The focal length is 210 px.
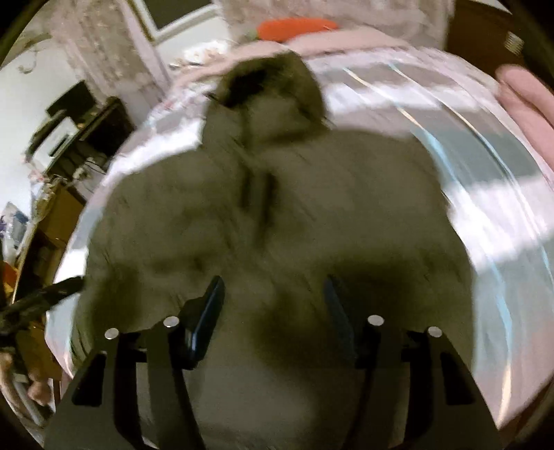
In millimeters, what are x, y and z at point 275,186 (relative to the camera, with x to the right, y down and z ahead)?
(1, -54, 291)

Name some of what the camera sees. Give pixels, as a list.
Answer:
- wooden cabinet [59, 215]

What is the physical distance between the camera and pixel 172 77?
3.932 feet

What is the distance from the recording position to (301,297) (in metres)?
0.209

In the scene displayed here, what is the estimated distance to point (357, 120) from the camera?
1.229ft

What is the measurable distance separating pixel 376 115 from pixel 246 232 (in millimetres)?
369

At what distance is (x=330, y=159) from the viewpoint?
0.957 feet

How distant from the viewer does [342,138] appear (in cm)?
31.5

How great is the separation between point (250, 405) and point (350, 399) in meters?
0.087

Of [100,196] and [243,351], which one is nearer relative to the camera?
[243,351]

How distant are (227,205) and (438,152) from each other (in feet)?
1.259

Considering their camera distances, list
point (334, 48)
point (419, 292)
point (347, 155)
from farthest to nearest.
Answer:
1. point (334, 48)
2. point (347, 155)
3. point (419, 292)

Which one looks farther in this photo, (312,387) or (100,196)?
(100,196)

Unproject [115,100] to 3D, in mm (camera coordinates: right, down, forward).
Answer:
(-1321, -1037, 1158)

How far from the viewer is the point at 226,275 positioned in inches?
9.65

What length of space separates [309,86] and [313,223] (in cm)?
26.5

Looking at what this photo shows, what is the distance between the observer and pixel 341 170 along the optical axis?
277 millimetres

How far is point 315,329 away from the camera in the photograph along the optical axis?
18.2 cm
